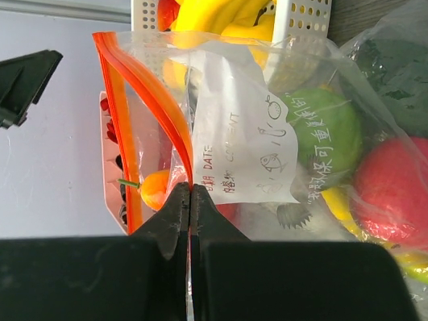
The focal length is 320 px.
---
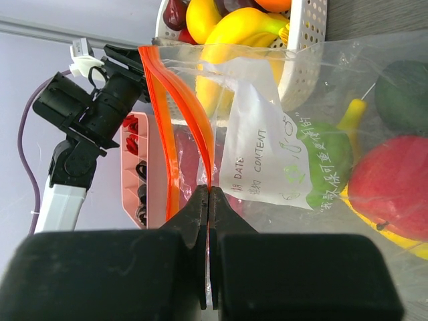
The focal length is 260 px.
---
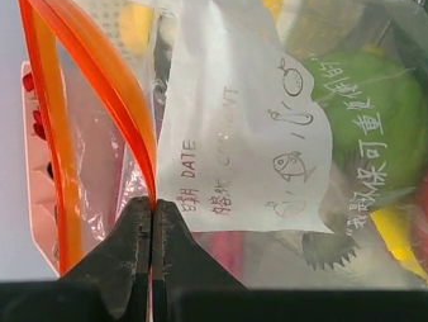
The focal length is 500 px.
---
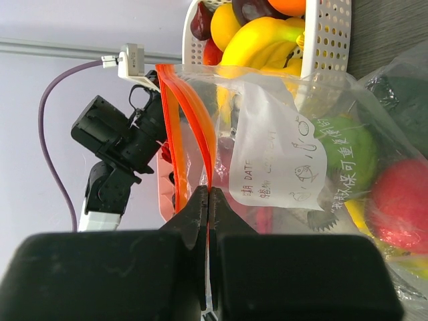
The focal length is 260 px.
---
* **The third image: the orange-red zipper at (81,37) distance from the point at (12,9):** 71.1 cm
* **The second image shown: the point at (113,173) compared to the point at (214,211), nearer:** The point at (214,211)
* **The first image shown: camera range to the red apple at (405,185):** 21.3 cm
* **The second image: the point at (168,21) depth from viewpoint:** 47.8 cm
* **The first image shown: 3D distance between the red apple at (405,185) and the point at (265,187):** 10.5 cm
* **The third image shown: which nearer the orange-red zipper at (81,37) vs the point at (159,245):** The point at (159,245)
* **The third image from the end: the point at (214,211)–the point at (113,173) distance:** 77.7 cm
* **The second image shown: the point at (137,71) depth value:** 42.2 cm
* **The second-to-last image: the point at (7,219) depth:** 81.6 cm
